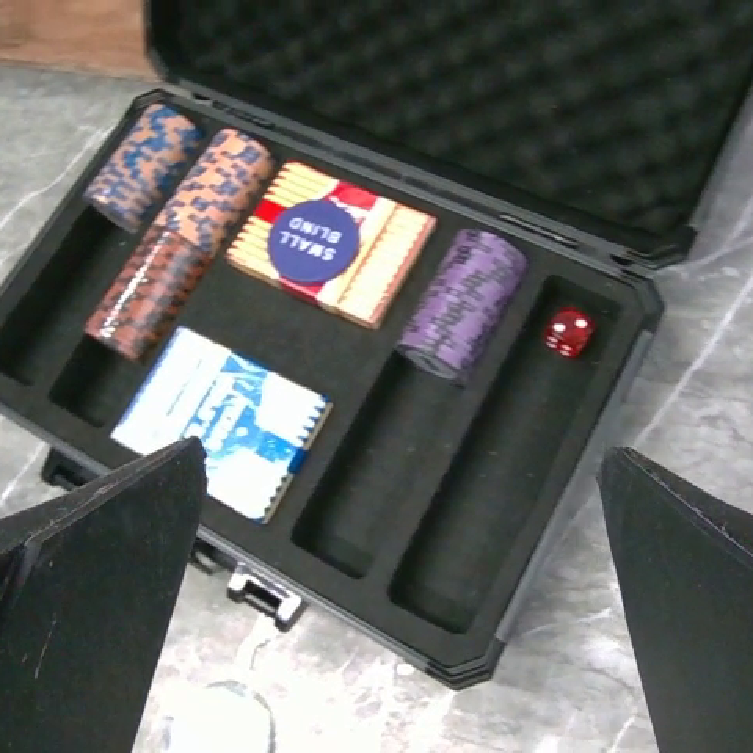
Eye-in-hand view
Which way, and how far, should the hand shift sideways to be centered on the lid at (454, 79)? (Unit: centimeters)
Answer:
2.0 cm right
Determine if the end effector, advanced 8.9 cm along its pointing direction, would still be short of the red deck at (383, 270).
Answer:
yes
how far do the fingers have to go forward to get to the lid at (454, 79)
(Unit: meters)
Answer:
0.259 m
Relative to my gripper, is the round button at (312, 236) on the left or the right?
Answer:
left
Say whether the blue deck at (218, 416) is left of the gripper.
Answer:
yes
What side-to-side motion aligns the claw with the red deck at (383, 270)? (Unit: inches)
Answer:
0.6 in left
